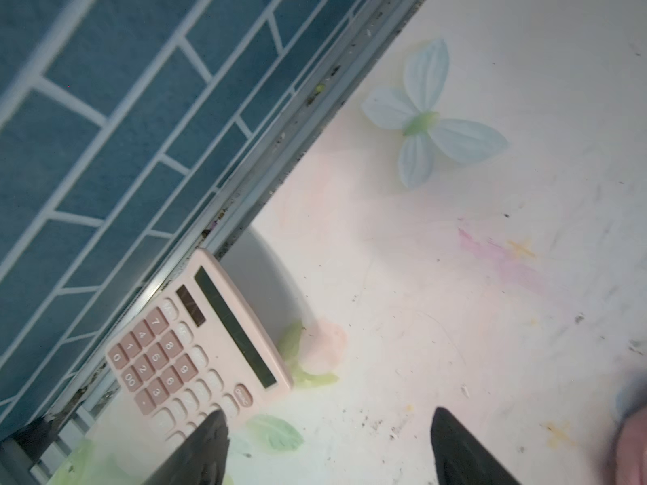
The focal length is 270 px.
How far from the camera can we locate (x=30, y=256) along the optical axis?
0.182m

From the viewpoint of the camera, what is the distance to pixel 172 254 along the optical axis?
0.298 metres

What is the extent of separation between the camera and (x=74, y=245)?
202 millimetres

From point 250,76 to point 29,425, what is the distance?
0.405 metres

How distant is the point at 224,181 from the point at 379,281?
19.0 cm

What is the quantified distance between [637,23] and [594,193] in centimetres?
12.8

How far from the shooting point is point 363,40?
0.263m

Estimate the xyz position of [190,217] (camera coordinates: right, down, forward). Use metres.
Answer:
(-0.140, -0.023, 0.290)

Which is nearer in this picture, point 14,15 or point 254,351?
point 14,15

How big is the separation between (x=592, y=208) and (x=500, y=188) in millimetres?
69

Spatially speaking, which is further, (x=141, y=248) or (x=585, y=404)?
(x=141, y=248)

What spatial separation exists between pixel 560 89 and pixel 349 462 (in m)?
0.329

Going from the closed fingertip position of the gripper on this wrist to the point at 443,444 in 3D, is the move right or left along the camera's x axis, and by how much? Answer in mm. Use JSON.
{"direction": "right", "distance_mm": 35}

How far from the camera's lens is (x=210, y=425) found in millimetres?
83

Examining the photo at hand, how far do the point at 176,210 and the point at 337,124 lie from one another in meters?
0.169

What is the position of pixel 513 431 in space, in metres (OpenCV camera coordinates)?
(0.149, 0.138, 0.200)

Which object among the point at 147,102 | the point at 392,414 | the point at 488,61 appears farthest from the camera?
the point at 488,61

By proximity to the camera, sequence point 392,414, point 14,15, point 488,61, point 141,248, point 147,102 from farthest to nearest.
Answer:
1. point 141,248
2. point 488,61
3. point 392,414
4. point 147,102
5. point 14,15

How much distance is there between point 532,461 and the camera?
0.196 meters

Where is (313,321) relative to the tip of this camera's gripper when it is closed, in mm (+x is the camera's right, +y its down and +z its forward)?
(-9, 5, 138)

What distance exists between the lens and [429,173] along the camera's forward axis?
229 millimetres

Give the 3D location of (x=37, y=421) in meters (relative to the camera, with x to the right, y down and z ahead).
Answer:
(-0.315, 0.183, 0.287)

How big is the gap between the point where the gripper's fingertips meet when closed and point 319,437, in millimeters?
159

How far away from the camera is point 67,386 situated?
0.964 ft

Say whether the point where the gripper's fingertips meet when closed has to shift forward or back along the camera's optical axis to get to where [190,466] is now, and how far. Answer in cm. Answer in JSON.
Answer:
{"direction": "back", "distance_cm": 2.4}

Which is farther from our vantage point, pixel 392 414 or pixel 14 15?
pixel 392 414

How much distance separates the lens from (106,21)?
0.147m
